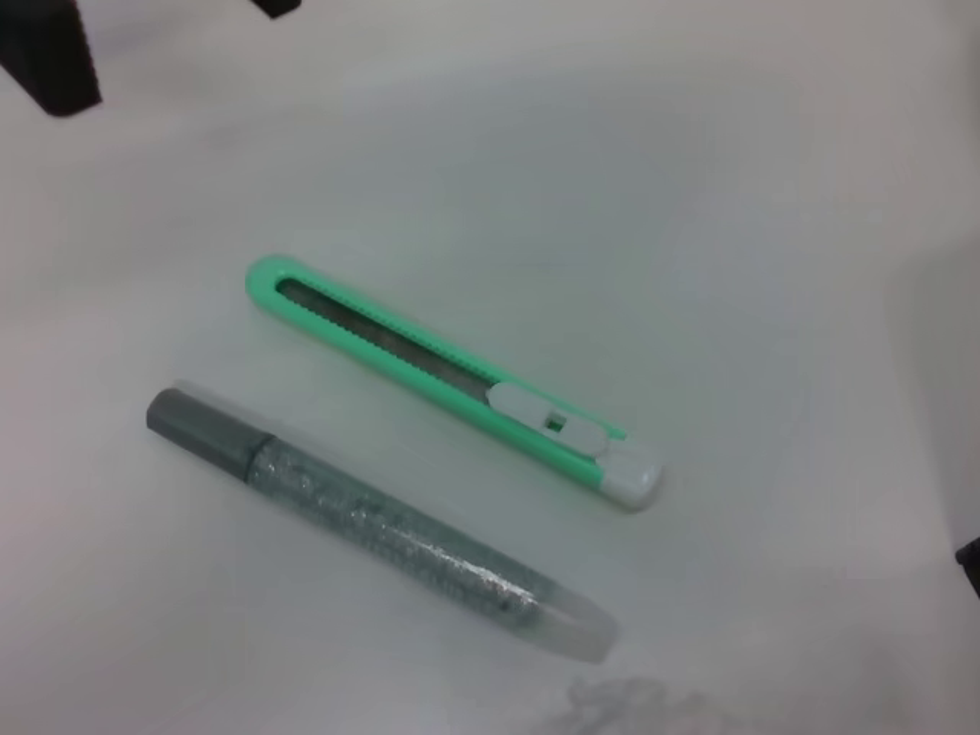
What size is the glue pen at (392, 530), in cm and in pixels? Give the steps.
Physical size ~ 13.2 cm
Edges: (154, 401), (608, 647)
Size in the image = sqrt((608 - 154)**2 + (647 - 401)**2) = 516 px
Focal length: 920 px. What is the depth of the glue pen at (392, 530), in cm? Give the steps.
Distance = focal length * physical size / size in the image = 920 * 13.2 / 516 = 23.5 cm
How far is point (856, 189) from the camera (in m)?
0.280
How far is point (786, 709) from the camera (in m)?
0.218
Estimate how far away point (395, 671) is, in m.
0.223
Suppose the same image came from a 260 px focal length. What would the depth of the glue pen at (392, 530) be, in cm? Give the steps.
Distance = focal length * physical size / size in the image = 260 * 13.2 / 516 = 6.7 cm
